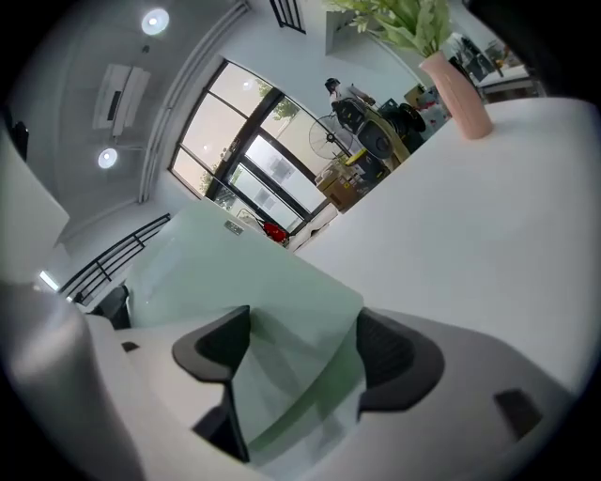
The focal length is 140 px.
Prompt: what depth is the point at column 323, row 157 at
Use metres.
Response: Approx. 2.51 m

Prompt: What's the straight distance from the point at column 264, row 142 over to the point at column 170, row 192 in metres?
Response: Approx. 3.29 m

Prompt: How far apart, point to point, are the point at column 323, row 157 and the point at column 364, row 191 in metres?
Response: Approx. 1.05 m

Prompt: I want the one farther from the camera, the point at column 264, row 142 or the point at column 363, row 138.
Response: The point at column 264, row 142

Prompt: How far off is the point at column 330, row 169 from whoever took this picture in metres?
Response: Approx. 2.36 m

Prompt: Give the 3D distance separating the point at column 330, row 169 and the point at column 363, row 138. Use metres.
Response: Approx. 1.08 m

